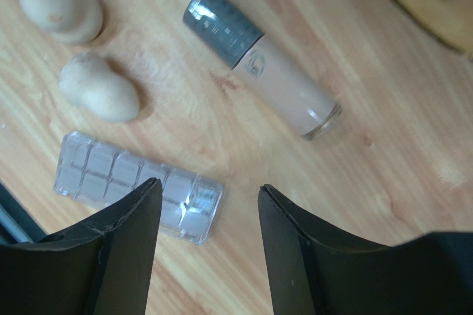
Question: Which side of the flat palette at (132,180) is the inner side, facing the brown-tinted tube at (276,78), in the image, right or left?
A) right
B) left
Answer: A) right

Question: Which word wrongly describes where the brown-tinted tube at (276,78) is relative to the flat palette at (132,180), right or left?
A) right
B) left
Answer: B) left

